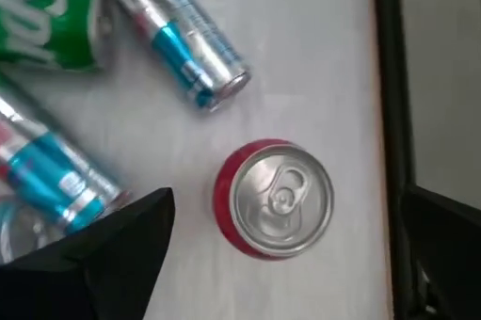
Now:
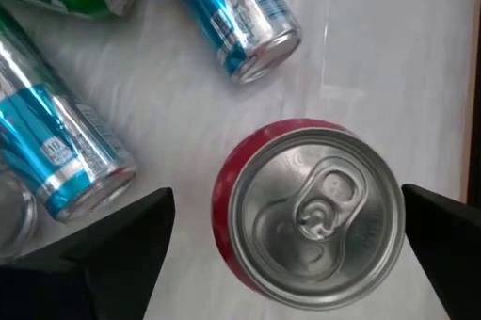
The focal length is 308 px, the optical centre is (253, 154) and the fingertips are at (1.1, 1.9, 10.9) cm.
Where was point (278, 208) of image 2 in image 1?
[258, 198]
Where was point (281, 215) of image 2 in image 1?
[261, 202]
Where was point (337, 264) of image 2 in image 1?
[299, 225]
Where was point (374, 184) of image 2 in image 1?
[314, 174]
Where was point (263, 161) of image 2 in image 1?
[245, 171]
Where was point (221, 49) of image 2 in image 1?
[192, 90]
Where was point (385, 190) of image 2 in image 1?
[320, 177]
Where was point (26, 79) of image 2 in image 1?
[37, 130]
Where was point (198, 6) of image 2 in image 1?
[170, 58]
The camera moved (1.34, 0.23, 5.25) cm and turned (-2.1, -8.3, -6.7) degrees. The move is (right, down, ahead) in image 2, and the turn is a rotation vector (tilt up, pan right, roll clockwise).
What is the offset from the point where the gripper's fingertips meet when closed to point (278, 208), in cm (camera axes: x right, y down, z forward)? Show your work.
Same point in image 1: (258, 198)
Lens distortion: small
Corrected for the turn = (258, 198) rotated by (2.1, 8.3, 6.7) degrees = (298, 190)
Shift in x = 298 − 278 = 20 px
Pixels from centre = 298 − 253 = 45 px
Depth = (focal length × move right − pixels from centre × move ahead) ÷ shift = (308 × 1.34 − 45 × 5.25) ÷ 20 = (412.72 − 236.25) ÷ 20 = 176.47 ÷ 20 = 8.8 cm
Right of the camera = (x − centre x) × depth ÷ focal length = (278 − 253) × 8.8 ÷ 308 = 0.7 cm
Down from the camera = (y − centre y) × depth ÷ focal length = (208 − 154) × 8.8 ÷ 308 = 1.5 cm
Offset = (right, down, depth) − fingertips = (0.7, 1.5, 8.8) − (1.1, 1.9, 10.9) = (-0.4, -0.4, -2.1) cm
Would the fingertips close on that exact spot? yes
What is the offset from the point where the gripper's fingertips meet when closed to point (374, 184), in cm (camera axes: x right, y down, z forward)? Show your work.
Same point in image 1: (314, 174)
Lens distortion: small
Corrected for the turn = (314, 174) rotated by (2.1, 8.3, 6.7) degrees = (360, 173)
Shift in x = 360 − 374 = -14 px
Pixels from centre = 360 − 253 = 107 px
Depth = (focal length × move right − pixels from centre × move ahead) ÷ shift = (308 × 1.34 − 107 × 5.25) ÷ (-14) = (412.72 − 561.75) ÷ (-14) = -149.03 ÷ (-14) = 10.6 cm
Right of the camera = (x − centre x) × depth ÷ focal length = (374 − 253) × 10.6 ÷ 308 = 4.2 cm
Down from the camera = (y − centre y) × depth ÷ focal length = (184 − 154) × 10.6 ÷ 308 = 1.0 cm
Offset = (right, down, depth) − fingertips = (4.2, 1.0, 10.6) − (1.1, 1.9, 10.9) = (3.1, -0.9, -0.3) cm
Would the fingertips close on that exact spot? maybe
